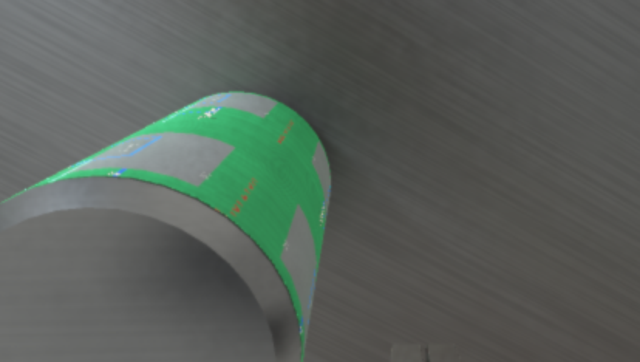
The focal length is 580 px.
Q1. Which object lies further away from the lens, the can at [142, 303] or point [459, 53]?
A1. Point [459, 53]

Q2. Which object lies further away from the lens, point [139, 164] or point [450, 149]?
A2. Point [450, 149]

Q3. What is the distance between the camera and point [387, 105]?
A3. 21.1 cm

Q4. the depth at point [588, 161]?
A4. 21.1 cm

